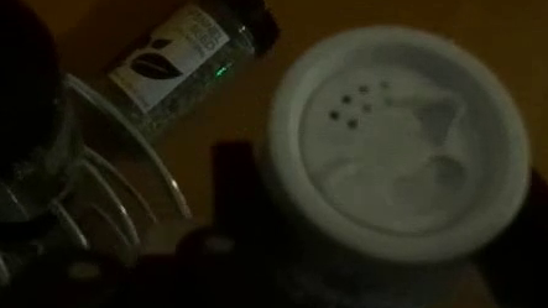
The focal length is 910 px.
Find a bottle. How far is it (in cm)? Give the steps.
Position in the image: (214, 37)
Endpoints: (162, 24), (219, 86)
Span in the image = √((219 − 162)² + (86 − 24)²) = 84 px
Actual span ≈ 3.8 cm
Distance from the camera = focal length × actual span ÷ span in the image = 910 × 3.8 ÷ 84 = 41.2 cm
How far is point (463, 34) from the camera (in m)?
0.457
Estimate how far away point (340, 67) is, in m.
0.149
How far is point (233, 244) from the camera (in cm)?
12.5
